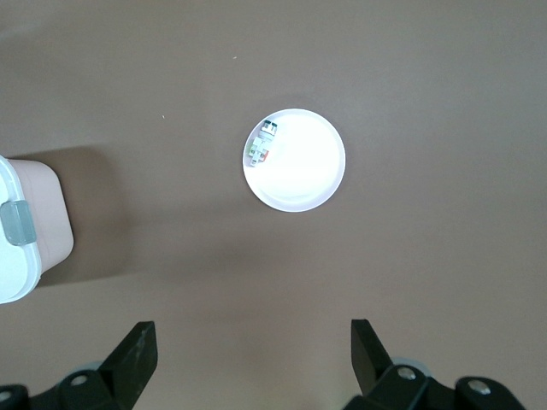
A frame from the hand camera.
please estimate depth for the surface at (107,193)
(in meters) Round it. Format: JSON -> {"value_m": 0.63}
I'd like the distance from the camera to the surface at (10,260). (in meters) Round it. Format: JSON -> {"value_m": 0.49}
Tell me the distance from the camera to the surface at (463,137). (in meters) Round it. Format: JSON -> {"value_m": 0.60}
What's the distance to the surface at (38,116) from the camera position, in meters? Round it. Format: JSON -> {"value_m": 0.61}
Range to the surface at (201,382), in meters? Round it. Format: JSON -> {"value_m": 0.68}
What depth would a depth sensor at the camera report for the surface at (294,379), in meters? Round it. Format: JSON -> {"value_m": 0.68}
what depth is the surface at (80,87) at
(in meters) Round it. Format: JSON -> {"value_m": 0.60}
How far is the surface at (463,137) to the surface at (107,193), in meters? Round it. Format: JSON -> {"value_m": 0.67}
